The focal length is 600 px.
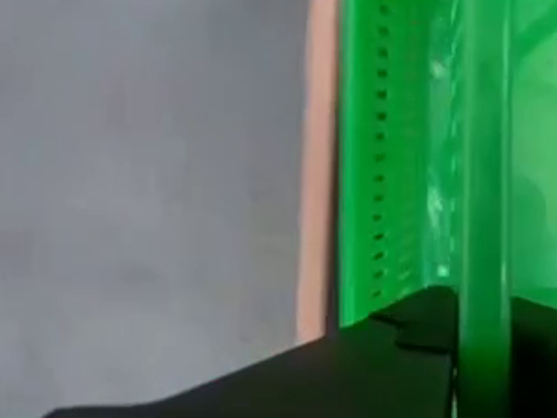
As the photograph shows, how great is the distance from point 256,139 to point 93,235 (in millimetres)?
453

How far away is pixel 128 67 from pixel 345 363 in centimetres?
128.5

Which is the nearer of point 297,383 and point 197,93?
point 297,383

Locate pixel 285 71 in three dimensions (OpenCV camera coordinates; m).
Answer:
(0.017, -0.251, 1.113)

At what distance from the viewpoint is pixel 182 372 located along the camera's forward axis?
1.339 metres

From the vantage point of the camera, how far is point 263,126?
1.147m

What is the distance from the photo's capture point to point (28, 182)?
1.437m

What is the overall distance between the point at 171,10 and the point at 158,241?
46.0cm

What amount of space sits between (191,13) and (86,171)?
41.3 cm

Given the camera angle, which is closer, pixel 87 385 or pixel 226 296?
pixel 226 296

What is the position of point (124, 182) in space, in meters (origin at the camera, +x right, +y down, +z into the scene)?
(-0.306, -0.055, 1.322)

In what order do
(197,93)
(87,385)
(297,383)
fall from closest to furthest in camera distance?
(297,383) → (197,93) → (87,385)

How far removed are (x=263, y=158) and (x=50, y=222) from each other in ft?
1.801

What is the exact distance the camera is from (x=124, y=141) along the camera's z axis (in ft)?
4.282

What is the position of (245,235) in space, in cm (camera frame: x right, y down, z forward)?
(-5.9, 5.2, 120.6)

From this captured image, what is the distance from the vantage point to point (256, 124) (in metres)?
1.154

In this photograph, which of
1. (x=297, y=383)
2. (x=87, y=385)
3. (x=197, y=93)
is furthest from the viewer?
(x=87, y=385)

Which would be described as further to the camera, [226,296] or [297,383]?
[226,296]

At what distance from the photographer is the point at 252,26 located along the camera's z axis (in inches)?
44.46

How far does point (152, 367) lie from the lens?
53.89 inches

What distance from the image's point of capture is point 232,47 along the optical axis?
1157mm

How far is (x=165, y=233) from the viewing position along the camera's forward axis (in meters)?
1.296

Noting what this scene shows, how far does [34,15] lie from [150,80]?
303mm
